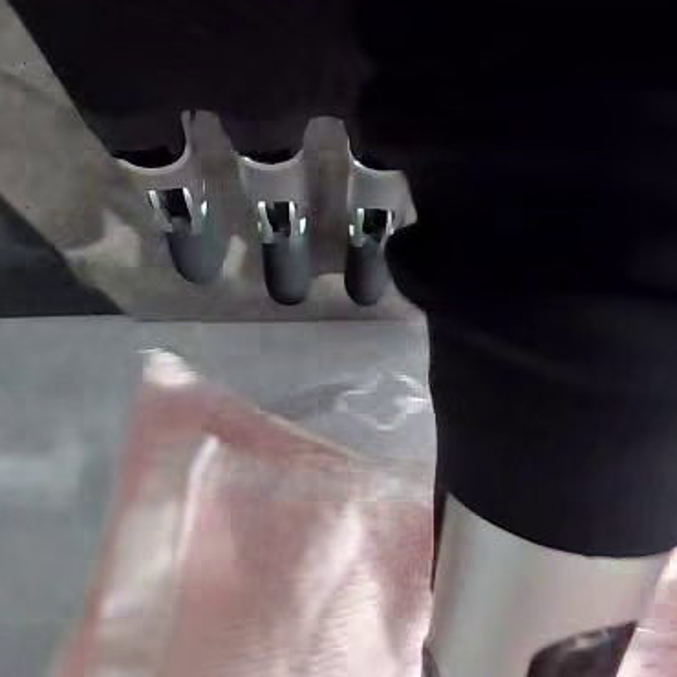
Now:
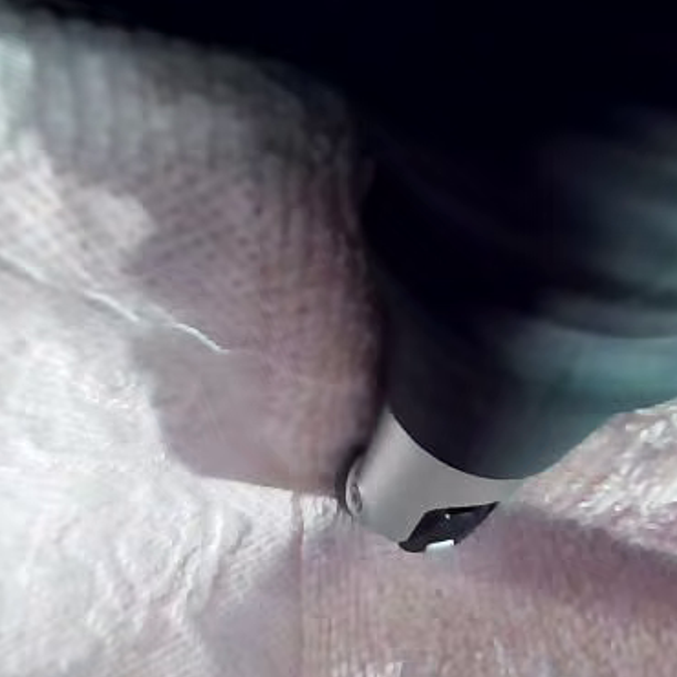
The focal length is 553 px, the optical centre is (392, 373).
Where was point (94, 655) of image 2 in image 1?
out of view
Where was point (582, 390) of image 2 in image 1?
moved
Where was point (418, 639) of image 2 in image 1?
out of view
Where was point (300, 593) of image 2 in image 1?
out of view
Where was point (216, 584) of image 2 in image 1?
out of view
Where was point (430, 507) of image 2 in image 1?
on the gripper
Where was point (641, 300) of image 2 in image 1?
on the gripper
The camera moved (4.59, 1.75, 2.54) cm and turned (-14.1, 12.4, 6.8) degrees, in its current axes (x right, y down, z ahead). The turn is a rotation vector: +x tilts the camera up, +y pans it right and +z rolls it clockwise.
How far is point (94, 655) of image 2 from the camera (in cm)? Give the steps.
In image 1: out of view, so can't triangulate
Estimated depth ≈ 12.4 cm
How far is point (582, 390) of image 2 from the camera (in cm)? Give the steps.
In image 1: it moved, so can't triangulate
Estimated depth ≈ 7.3 cm
